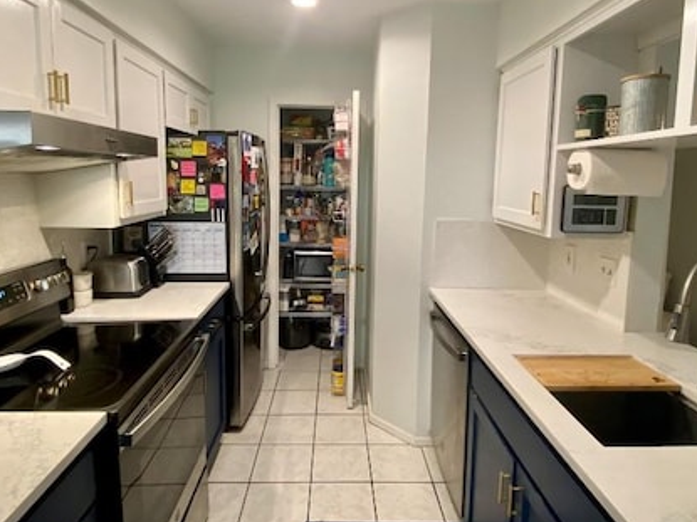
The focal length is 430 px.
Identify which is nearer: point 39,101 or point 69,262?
point 39,101

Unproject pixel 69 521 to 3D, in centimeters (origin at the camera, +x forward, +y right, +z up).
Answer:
(106, -65, -60)

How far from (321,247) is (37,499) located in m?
2.84

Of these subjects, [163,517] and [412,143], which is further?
[412,143]

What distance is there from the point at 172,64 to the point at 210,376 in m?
1.68

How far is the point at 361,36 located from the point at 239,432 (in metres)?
2.64

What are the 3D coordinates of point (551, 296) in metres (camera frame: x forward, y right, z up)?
(2.31, 1.06, -0.17)

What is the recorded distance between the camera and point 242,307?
2.54 metres

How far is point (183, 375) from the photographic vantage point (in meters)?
1.65

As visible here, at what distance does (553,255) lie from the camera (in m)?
2.34

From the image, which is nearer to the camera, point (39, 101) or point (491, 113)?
point (39, 101)

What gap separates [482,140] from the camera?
2336 millimetres

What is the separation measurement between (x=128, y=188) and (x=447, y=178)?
1589 millimetres

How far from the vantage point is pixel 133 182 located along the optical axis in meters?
1.92

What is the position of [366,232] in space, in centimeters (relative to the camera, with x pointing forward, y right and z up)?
(331, 14, 24)

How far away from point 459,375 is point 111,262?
1.69 meters

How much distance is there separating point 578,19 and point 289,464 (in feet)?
8.02

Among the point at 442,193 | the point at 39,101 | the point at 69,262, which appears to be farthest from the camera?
the point at 442,193

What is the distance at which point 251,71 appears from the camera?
3112 mm

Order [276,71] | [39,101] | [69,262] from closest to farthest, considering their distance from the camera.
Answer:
1. [39,101]
2. [69,262]
3. [276,71]

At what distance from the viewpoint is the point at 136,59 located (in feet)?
6.29

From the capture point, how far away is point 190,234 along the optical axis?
2.42 metres

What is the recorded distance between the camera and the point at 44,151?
1.16 m
